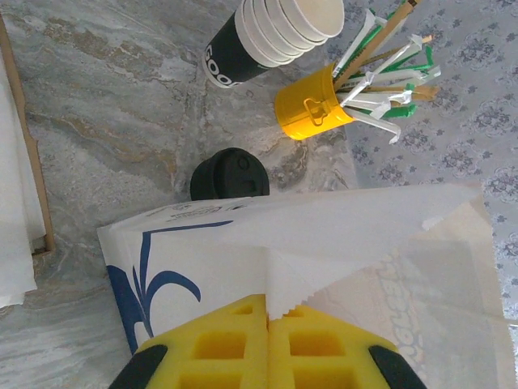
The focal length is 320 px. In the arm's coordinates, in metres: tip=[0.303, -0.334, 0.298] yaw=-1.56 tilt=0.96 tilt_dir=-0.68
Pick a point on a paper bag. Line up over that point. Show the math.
Paper bag: at (426, 275)
Where the gripper would land: (192, 303)
Gap right in the picture ~ 0.085 m
Gap up in the picture ~ 0.010 m
Picture right, in the arm's axes = (cos(yaw), sin(yaw)) = (cos(-1.56), sin(-1.56)) = (0.011, -1.000)
Picture up, in the arm's axes = (-sin(yaw), cos(yaw)) = (1.000, 0.011)
Move = gap right * picture right + gap up * picture up = 0.085 * (0.011, -1.000) + 0.010 * (1.000, 0.011) = (0.011, -0.085) m
New position = tip + move = (0.303, -0.334) + (0.011, -0.085) = (0.314, -0.419) m
Distance to move = sqrt(0.011**2 + (-0.085)**2) = 0.086 m
Lined up before the move (within 0.02 m)? 0.086 >= 0.02, so no
